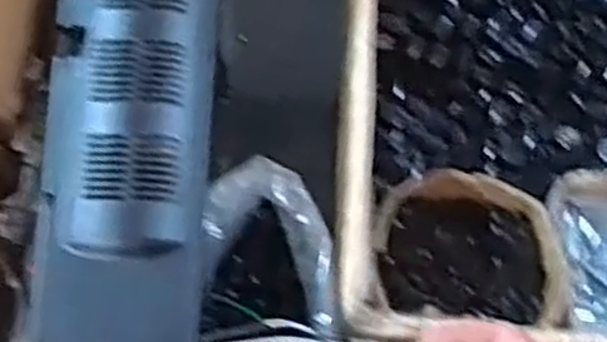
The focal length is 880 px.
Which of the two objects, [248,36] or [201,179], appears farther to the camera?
[248,36]

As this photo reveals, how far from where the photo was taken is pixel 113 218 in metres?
0.61

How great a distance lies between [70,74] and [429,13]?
38.1cm

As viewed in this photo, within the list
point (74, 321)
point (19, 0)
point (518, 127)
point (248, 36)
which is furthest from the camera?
point (248, 36)

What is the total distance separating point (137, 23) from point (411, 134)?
0.32m

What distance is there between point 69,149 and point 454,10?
427 millimetres

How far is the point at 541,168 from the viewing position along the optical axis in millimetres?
794

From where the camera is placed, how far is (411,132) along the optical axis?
847 mm

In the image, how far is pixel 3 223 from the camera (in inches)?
25.48

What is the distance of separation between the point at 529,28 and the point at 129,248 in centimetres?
46.5

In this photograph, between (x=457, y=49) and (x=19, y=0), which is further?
(x=457, y=49)

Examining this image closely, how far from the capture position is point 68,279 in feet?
1.97

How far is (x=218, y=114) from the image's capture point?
98.0 centimetres

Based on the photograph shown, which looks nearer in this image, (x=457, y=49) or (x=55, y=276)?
(x=55, y=276)

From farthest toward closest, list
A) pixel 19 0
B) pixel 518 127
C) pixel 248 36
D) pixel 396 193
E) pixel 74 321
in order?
pixel 248 36
pixel 518 127
pixel 396 193
pixel 19 0
pixel 74 321

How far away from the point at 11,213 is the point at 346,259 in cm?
25.2

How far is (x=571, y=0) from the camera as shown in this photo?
2.845ft

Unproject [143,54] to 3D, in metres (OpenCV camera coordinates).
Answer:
(-0.114, -0.083, 0.628)

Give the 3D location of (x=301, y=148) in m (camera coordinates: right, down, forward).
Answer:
(-0.002, -0.026, 1.012)

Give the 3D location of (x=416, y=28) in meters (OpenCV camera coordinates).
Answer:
(0.110, -0.139, 0.860)

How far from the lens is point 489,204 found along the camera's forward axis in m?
0.79

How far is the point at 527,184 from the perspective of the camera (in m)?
0.80

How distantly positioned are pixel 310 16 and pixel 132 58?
385 mm
